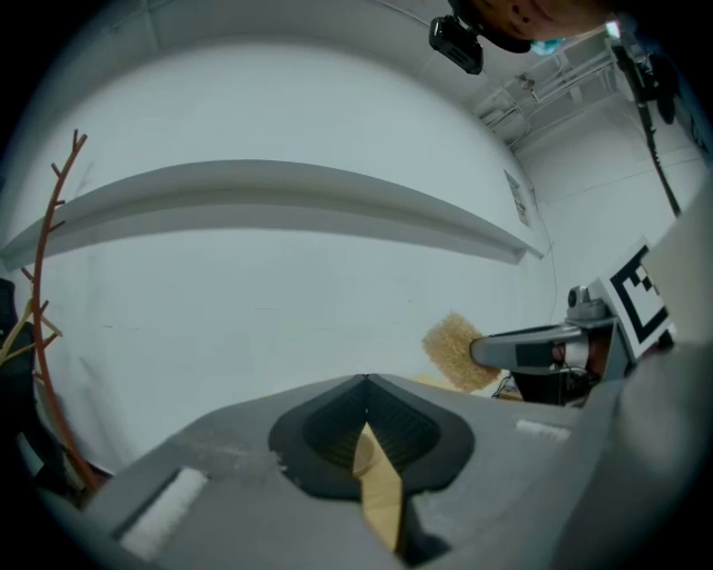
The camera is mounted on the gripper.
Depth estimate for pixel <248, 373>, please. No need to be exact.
45 cm
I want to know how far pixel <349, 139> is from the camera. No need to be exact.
48 cm
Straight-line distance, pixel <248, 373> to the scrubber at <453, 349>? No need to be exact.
58 cm
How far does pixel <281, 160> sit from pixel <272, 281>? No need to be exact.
37 cm
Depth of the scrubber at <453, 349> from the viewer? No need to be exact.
16 cm
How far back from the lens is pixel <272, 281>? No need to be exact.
51 cm
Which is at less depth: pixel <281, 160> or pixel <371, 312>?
pixel <281, 160>
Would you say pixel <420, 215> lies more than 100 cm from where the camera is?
no
